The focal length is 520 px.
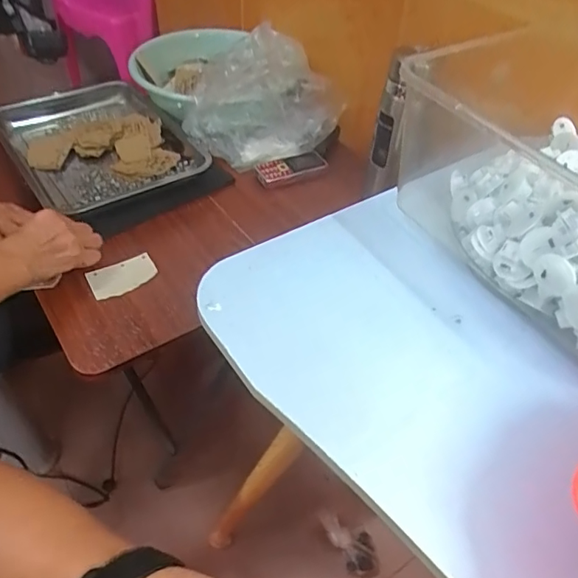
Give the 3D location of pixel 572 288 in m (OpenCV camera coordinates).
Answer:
(0.205, 0.000, 0.374)

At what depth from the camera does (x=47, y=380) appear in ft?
3.823

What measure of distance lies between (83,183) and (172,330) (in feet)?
1.055

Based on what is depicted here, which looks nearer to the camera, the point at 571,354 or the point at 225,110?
the point at 571,354

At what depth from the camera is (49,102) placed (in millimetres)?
928

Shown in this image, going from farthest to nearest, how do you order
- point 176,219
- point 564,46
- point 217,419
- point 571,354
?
point 217,419 > point 176,219 > point 564,46 > point 571,354

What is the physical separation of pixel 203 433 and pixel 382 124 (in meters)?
0.631

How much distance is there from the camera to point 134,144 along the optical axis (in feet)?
2.885

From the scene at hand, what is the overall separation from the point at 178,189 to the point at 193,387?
372 millimetres

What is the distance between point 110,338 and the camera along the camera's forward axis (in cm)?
59.8

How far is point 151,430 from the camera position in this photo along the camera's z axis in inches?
41.30

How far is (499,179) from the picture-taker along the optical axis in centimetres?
49.1

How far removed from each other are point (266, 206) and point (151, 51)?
0.425 m

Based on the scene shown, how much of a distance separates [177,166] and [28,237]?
0.310 m

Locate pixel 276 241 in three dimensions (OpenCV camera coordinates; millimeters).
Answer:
(-12, -43, 471)

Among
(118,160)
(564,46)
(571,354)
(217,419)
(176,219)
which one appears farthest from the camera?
(217,419)

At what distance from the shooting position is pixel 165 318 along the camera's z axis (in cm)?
61.6

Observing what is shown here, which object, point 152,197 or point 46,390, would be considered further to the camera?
point 46,390

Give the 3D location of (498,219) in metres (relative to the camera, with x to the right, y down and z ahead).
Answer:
(0.185, -0.061, 0.456)

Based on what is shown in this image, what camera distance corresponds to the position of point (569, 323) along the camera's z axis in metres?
0.396

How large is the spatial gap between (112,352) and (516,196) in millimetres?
445

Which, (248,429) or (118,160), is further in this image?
(248,429)

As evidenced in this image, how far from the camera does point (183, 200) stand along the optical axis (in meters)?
0.806
